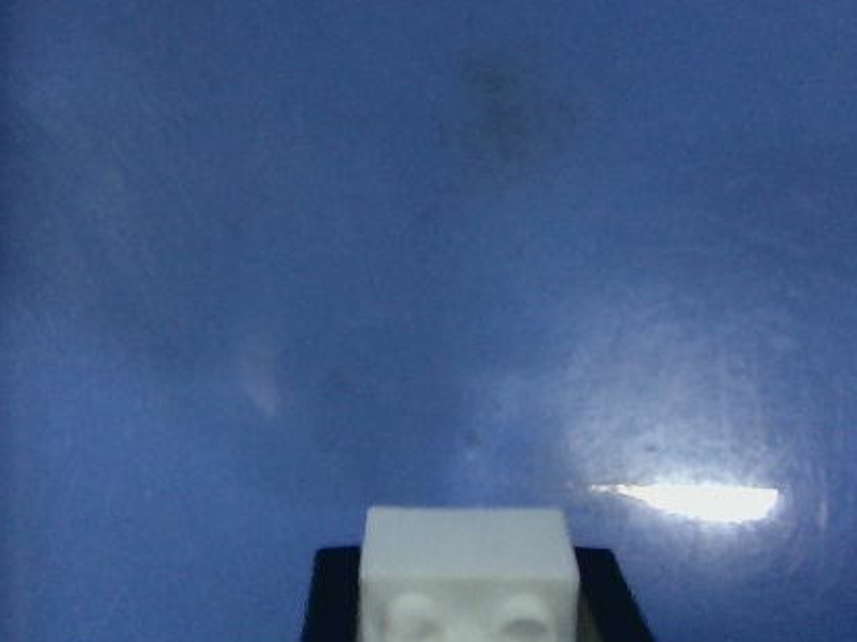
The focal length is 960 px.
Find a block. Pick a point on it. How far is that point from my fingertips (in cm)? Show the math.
Where the fingertips would meet: pixel (473, 599), depth ~ 16.0 cm
Block: pixel (468, 591), depth ~ 13.5 cm
Forward = object depth - fingertip depth = 13.5 - 16.0 = -2.5 cm
Right of the fingertips ~ -0.3 cm
Down from the fingertips ~ -1.0 cm
Straight-line distance = sqrt(forward**2 + right**2 + down**2) = sqrt((-2.5)**2 + (-0.3)**2 + (-1.0)**2) = 2.7 cm
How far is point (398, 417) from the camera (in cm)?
19.5
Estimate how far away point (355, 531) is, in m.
0.199
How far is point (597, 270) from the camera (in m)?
0.191
